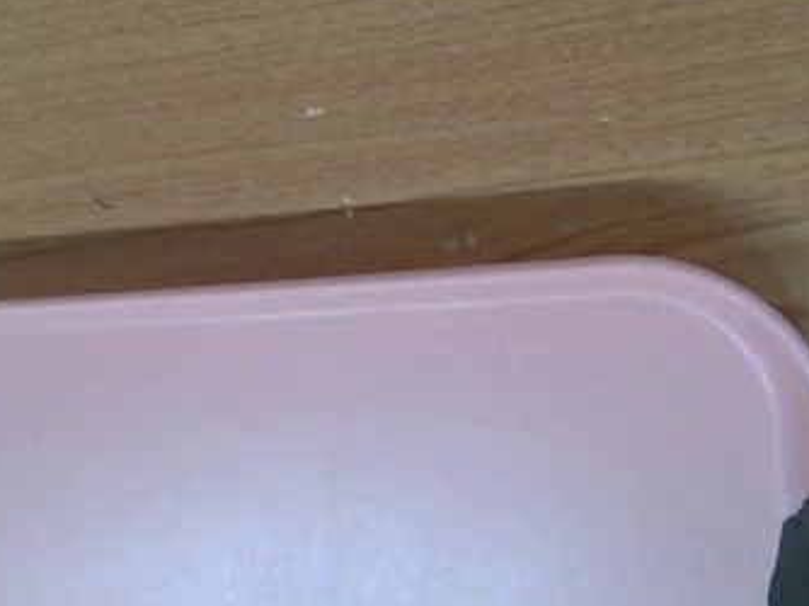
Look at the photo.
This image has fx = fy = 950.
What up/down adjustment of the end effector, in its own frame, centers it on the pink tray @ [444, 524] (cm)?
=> down 7.3
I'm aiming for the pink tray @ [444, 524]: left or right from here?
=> right
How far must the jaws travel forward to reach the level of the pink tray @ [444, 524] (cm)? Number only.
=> 7.5
